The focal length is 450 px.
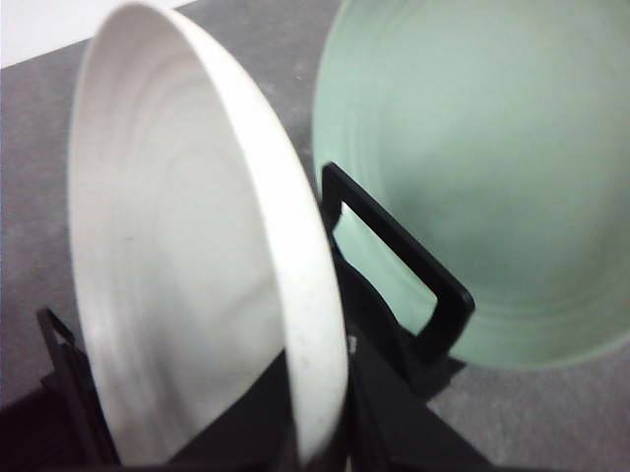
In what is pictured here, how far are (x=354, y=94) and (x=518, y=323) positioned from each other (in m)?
0.150

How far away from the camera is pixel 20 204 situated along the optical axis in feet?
1.090

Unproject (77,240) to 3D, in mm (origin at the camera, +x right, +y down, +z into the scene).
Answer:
(-130, 3, 233)

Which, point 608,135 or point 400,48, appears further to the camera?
point 400,48

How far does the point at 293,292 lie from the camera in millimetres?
79

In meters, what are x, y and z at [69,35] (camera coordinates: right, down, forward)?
(-0.264, -0.204, 0.459)

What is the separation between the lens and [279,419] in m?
0.080

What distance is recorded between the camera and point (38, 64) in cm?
44.5

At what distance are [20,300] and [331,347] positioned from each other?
0.918 ft

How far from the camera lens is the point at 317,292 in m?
0.083

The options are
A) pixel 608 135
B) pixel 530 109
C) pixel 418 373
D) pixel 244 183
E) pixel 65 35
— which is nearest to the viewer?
pixel 244 183

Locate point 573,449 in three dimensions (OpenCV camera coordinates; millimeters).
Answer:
(123, 108, 225)

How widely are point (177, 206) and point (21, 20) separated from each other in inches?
15.03

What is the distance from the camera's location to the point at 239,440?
0.075 metres

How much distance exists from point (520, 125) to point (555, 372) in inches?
5.51

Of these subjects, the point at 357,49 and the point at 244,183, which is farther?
the point at 357,49

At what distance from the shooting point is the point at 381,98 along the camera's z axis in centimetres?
25.3

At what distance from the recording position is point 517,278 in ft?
0.701

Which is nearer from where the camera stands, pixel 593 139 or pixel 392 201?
pixel 593 139

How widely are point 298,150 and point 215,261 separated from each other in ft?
0.664

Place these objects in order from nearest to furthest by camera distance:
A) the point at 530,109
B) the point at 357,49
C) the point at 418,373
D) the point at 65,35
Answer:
the point at 530,109 < the point at 418,373 < the point at 357,49 < the point at 65,35

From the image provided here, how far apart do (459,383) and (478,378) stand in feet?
0.038

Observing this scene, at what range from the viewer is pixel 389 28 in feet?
0.780
